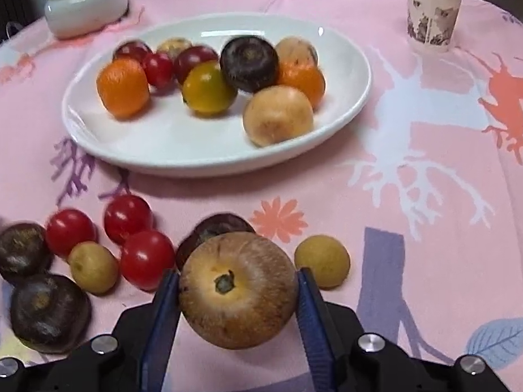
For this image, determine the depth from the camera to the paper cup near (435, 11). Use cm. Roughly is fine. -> 29 centimeters
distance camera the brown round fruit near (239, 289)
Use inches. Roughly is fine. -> 4 inches
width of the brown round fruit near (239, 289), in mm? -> 36 millimeters
